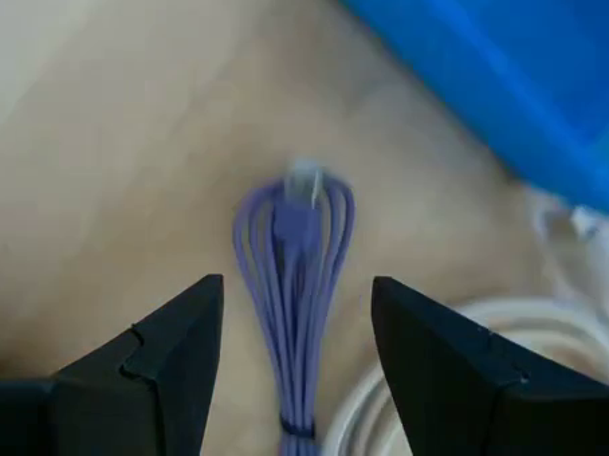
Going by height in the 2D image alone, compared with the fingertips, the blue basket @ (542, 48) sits higher.
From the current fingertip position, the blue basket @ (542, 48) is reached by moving 9.9 centimetres to the right, 6.0 centimetres up and 8.1 centimetres forward.
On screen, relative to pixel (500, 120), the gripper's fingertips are lower.
